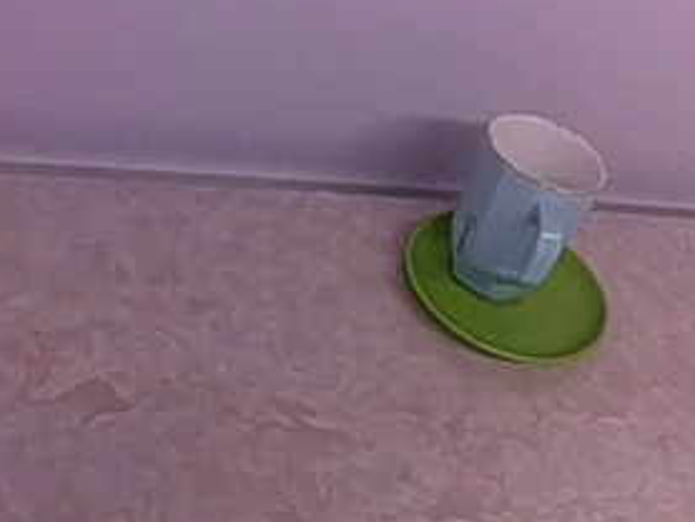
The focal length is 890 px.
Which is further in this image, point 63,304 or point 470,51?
point 470,51

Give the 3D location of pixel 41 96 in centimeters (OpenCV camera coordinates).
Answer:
(-21.4, -11.2, 58.7)

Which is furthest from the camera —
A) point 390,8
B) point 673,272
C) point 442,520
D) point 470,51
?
point 673,272

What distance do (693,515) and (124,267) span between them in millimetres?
389

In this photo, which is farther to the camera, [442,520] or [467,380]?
[467,380]

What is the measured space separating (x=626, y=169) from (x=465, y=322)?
279mm

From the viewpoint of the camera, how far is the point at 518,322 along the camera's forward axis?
1.956 ft

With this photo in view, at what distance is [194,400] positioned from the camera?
48.5 cm

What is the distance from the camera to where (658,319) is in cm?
65.0

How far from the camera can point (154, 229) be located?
58.0 cm

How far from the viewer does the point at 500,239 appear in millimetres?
562

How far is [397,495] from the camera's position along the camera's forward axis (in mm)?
474

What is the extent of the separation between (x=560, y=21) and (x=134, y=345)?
38.7 cm

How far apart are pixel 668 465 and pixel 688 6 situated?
1.186ft

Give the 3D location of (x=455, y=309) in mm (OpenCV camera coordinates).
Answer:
(72, 33, 587)

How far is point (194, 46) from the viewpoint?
0.59 meters

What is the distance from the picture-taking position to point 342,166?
690 mm

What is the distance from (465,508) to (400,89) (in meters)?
0.32

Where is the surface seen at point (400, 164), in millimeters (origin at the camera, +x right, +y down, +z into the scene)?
(42, -77, 702)

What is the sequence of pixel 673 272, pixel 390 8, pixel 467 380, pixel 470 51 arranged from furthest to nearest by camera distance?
pixel 673 272
pixel 470 51
pixel 390 8
pixel 467 380

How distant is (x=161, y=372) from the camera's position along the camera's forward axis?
49.4cm

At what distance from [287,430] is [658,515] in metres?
0.23
